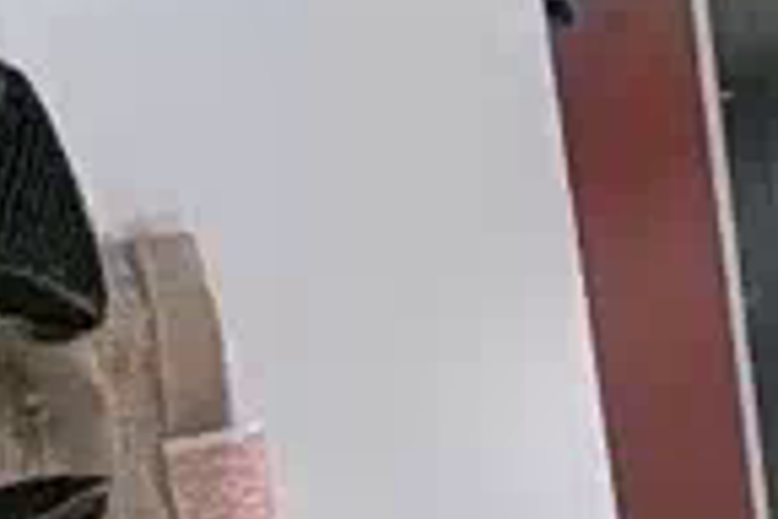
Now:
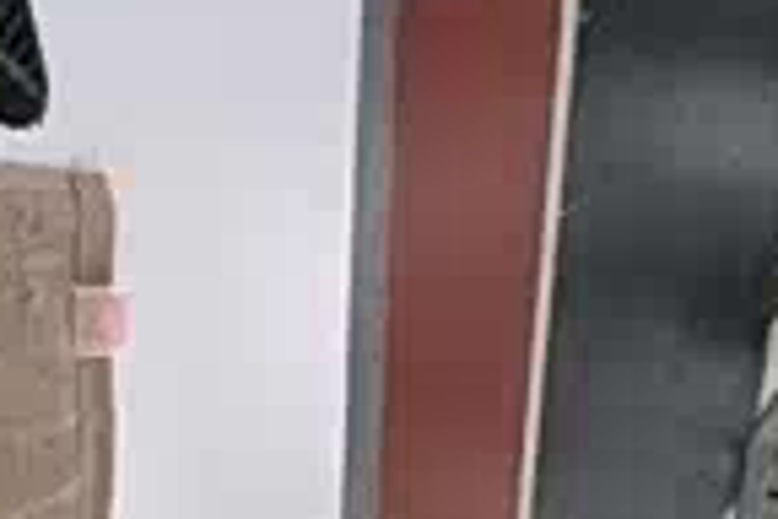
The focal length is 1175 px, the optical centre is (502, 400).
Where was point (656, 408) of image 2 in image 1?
out of view
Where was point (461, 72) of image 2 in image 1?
[613, 177]
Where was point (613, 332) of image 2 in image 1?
out of view
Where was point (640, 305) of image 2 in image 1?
out of view
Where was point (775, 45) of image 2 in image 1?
out of view
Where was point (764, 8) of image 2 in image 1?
out of view
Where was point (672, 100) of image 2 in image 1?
out of view
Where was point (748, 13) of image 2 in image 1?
out of view
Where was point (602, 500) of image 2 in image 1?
out of view
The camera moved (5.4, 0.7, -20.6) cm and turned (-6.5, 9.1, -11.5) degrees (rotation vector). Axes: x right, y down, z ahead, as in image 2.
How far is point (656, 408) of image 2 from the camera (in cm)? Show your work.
In image 1: out of view, so can't triangulate
Estimated depth ≈ 457.8 cm
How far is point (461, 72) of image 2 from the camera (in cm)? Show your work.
In image 1: (613, 177)
Lens distortion: small
Without the rotation = (613, 177) rotated by (6.5, -9.1, 11.5) degrees = (484, 46)
Disparity in y = 46 - 72 = -26 px
Pixels from centre = 46 - 400 = -354 px
Depth = (focal length * move down - pixels from centre * move ahead) / disparity = (1175 * 0.7 - (-354) * (-20.6)) / (-26) = (822.5 - 7292.4) / (-26) = -6469.9 / (-26) = 248.8 cm
